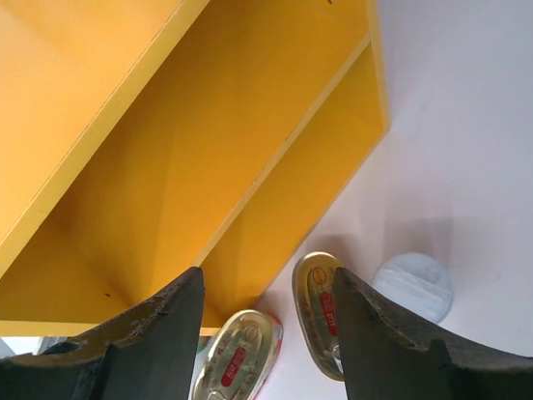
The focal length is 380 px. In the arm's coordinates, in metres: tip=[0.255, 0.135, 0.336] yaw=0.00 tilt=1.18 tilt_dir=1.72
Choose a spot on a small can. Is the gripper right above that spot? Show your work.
Small can: at (241, 357)
Where the gripper would land: (362, 312)
Gap right in the picture ≈ -0.140 m
Gap up in the picture ≈ -0.053 m
Picture right, in the arm's axes = (cos(yaw), sin(yaw)) = (cos(0.00), sin(0.00)) = (1.000, 0.000)
Picture up, in the arm's axes = (-sin(yaw), cos(yaw)) = (0.000, 1.000)
Move = gap right · picture right + gap up · picture up = -0.140 · (1.000, 0.000) + (-0.053) · (0.000, 1.000) = (-0.140, -0.053) m
New position = tip + move = (0.255, 0.135) + (-0.140, -0.053) = (0.115, 0.082) m
Distance to move = √((-0.140)² + (-0.053)²) = 0.150 m
Lined up (within 0.02 m)? 0.150 ≥ 0.02, so no
